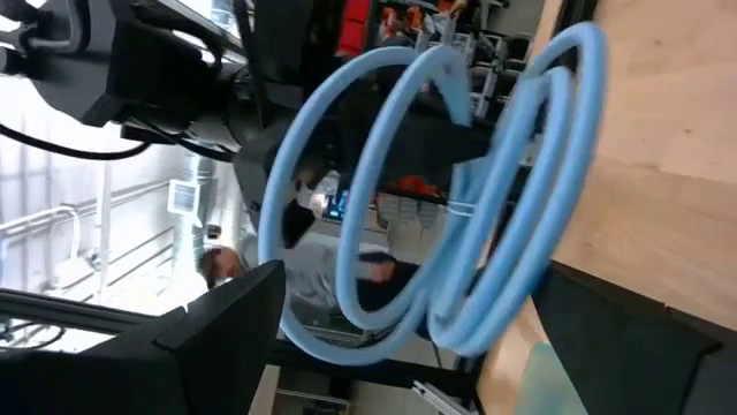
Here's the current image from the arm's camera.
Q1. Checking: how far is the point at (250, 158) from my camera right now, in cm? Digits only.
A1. 15.5

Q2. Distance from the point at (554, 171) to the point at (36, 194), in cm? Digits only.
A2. 326.5

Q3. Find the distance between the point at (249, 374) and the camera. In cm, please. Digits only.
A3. 8.3

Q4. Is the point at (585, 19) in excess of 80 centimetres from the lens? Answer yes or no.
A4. no

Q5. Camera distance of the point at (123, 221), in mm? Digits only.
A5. 3367

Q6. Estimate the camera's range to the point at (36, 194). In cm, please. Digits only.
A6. 245.2

